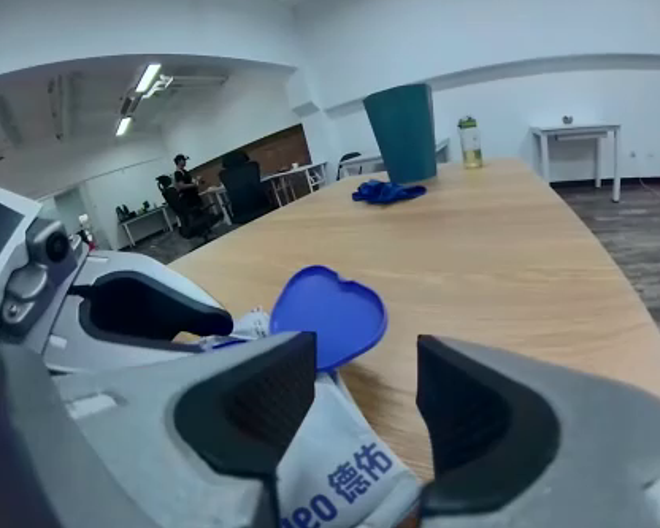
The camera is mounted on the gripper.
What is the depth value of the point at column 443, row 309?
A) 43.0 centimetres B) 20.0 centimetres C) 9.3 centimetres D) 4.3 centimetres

B) 20.0 centimetres

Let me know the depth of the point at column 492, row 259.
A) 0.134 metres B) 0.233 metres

B) 0.233 metres

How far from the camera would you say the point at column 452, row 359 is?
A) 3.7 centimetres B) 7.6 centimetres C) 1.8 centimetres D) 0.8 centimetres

B) 7.6 centimetres

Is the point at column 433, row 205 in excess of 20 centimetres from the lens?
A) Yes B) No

A) Yes

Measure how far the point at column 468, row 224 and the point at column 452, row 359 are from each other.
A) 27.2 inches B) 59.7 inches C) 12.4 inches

C) 12.4 inches

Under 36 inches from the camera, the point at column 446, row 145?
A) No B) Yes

A) No

